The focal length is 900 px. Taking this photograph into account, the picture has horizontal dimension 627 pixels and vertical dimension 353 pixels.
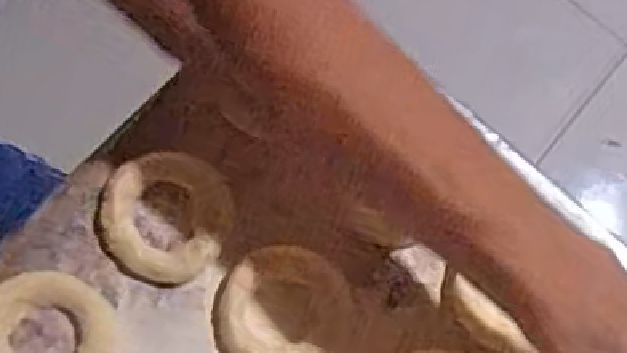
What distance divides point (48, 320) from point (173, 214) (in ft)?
0.25

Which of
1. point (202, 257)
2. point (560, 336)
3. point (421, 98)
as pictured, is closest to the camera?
point (560, 336)

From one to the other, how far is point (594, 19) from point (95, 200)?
1.19m

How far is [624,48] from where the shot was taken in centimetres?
143.6

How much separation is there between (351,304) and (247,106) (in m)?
0.11

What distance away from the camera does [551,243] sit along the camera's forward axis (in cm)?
33.0

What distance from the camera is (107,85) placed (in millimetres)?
1496

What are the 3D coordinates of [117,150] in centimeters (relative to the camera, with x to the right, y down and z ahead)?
(-9.7, -1.3, 45.5)

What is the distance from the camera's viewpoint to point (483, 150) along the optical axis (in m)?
0.34

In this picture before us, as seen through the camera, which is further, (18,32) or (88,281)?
(18,32)

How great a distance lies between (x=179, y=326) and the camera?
1.430 ft

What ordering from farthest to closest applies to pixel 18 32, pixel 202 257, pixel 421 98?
pixel 18 32, pixel 202 257, pixel 421 98

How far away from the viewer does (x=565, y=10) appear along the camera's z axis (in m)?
1.47

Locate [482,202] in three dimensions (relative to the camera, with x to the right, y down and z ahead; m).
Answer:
(0.063, 0.010, 0.334)

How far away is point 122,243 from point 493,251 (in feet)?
0.62

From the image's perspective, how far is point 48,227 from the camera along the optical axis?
0.45 meters

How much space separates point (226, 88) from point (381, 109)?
7.1cm

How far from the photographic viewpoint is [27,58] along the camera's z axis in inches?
58.23

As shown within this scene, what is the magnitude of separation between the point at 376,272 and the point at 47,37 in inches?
45.37

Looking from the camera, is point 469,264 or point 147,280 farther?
point 147,280

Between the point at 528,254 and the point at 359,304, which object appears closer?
the point at 528,254

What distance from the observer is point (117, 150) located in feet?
1.49

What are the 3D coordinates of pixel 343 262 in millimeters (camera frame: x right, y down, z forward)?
(14, 42, 435)
